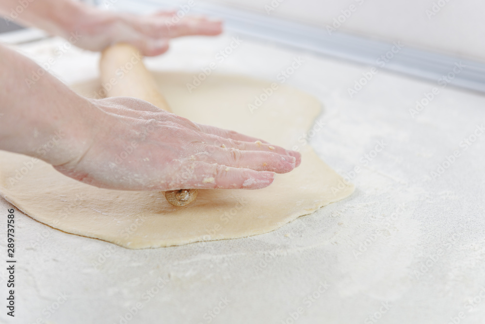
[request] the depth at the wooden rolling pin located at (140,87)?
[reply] From the look of it, the wooden rolling pin located at (140,87) is 60.7 cm from the camera.
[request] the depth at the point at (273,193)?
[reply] From the look of it, the point at (273,193) is 53.6 cm from the camera.
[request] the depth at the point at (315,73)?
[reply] From the look of it, the point at (315,73) is 75.8 cm from the camera.
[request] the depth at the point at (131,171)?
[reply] From the look of it, the point at (131,171) is 47.3 cm from the camera.
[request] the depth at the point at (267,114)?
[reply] From the look of it, the point at (267,114) is 64.9 cm from the camera.
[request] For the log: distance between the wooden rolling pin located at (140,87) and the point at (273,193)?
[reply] Measured point to point, the wooden rolling pin located at (140,87) and the point at (273,193) are 17.0 cm apart.
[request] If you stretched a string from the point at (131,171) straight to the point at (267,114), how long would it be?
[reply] The distance separating the point at (131,171) and the point at (267,114) is roughly 21.2 cm.
